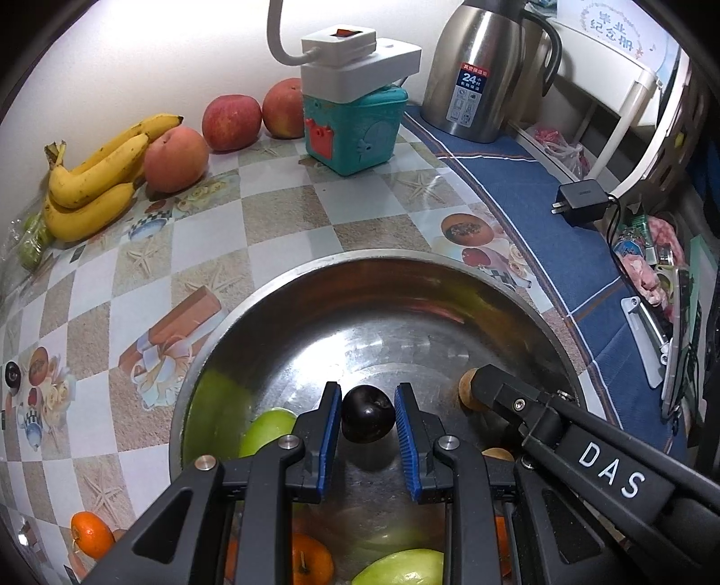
* **depth of the spot at pixel [181, 145]:** 181 millimeters
* **the spot at pixel [326, 134] camera distance:** 209 millimeters
* **the spot at pixel [554, 272]–the spot at pixel [181, 145] distance:** 378 millimeters
* **the spot at pixel [324, 301] or the spot at pixel [560, 151] in front:** The spot at pixel [324, 301]
* **camera distance the spot at pixel [554, 272] minus the spot at pixel [220, 411]:** 93 millimeters
* **the spot at pixel [235, 261] depth estimate:** 185 millimeters
* **estimated 3D distance, the spot at pixel [326, 134] to the spot at pixel [560, 151]:** 436 millimeters
